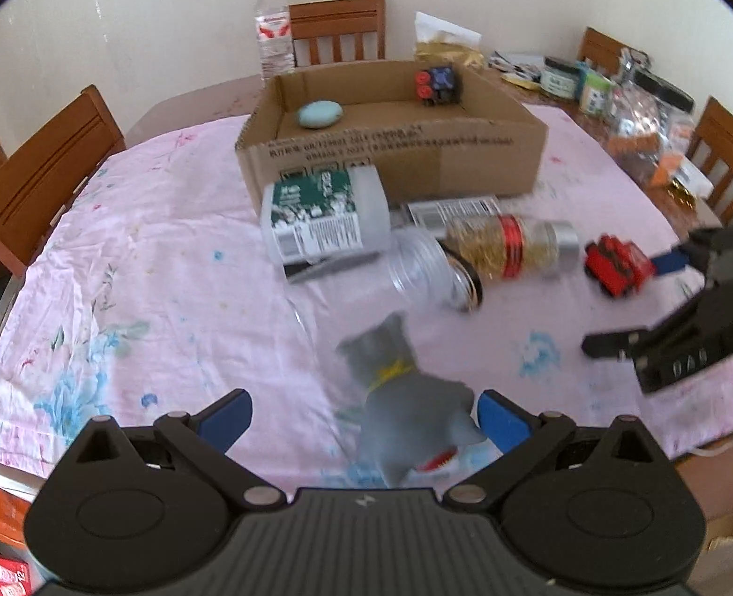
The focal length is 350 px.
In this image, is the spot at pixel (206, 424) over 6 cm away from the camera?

Yes

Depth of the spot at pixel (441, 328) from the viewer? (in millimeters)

About 216 mm

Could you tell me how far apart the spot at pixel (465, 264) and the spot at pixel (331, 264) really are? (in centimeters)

About 9.4 cm

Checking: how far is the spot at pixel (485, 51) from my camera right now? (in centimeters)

About 114.9 cm

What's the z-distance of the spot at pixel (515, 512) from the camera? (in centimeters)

About 5.0 cm

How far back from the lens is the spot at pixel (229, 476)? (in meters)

About 0.063 m

